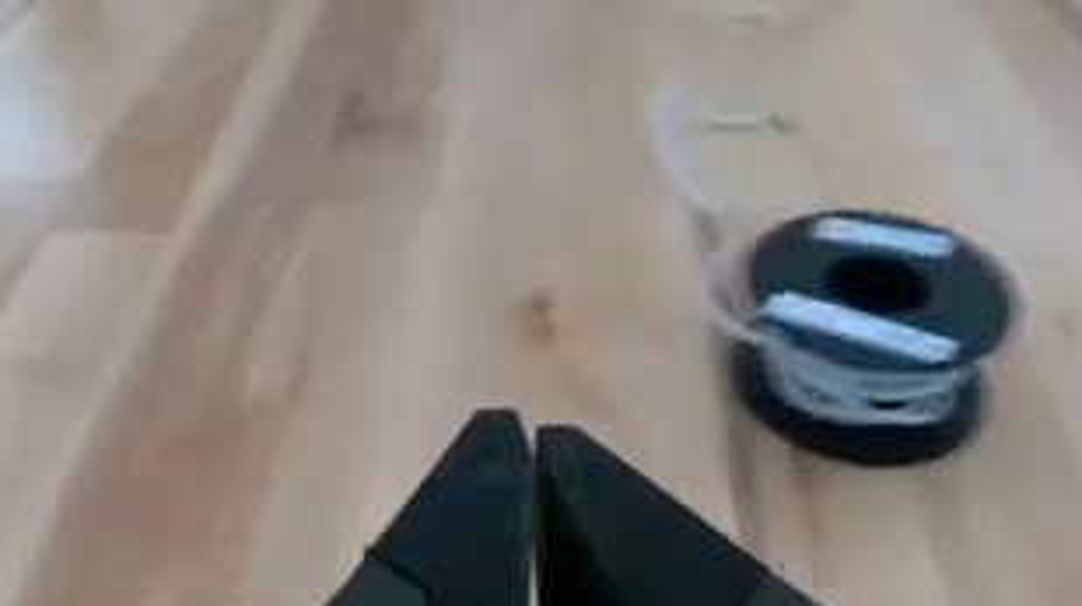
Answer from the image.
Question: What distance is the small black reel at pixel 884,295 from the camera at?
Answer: 29.9 cm

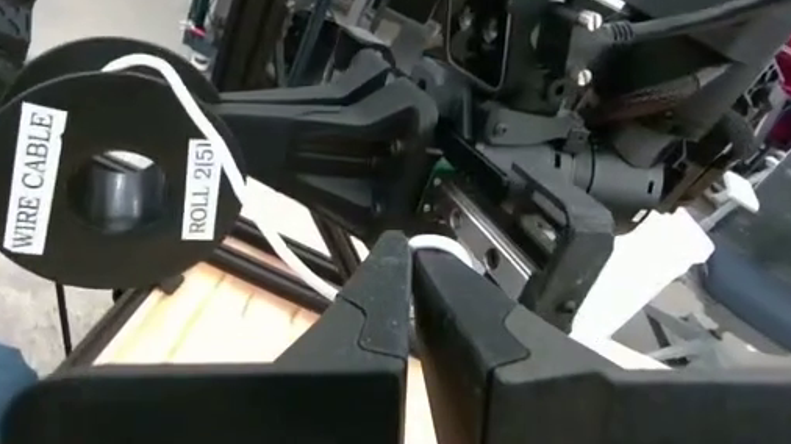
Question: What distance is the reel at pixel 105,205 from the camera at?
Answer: 14.5 cm

